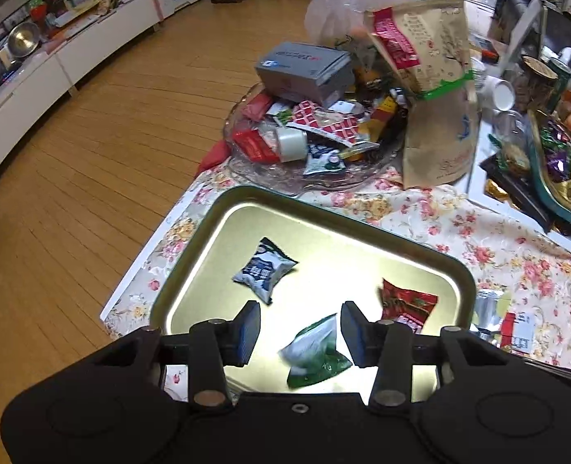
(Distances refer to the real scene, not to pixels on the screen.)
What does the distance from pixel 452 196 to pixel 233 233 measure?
0.899ft

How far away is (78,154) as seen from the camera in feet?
3.186

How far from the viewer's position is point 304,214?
1.143 ft

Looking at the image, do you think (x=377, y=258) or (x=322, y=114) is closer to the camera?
(x=377, y=258)

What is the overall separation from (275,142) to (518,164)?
1.107 feet

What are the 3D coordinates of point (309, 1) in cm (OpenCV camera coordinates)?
(12.9, -146.5, 153.9)

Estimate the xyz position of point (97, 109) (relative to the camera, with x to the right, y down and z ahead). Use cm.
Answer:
(-86.3, -55.4, 112.2)

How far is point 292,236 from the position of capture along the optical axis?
34.5 cm

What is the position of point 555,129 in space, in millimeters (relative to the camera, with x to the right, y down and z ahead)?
(408, -160, 310)

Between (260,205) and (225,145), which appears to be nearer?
(260,205)

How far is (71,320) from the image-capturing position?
2.092ft

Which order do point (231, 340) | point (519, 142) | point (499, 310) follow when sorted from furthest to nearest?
point (519, 142) → point (499, 310) → point (231, 340)

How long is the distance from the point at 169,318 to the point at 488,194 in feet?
1.388

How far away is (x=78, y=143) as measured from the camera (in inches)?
39.81

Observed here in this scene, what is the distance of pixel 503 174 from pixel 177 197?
2.453ft

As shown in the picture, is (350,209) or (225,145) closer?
(350,209)

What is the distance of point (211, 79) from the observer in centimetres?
109.3

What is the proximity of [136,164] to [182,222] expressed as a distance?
659 mm

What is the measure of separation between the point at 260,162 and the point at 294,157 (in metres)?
0.046

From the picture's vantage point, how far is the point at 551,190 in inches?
10.95

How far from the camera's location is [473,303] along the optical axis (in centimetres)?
26.3

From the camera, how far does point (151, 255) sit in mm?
349

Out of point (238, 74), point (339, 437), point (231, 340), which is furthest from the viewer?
point (238, 74)
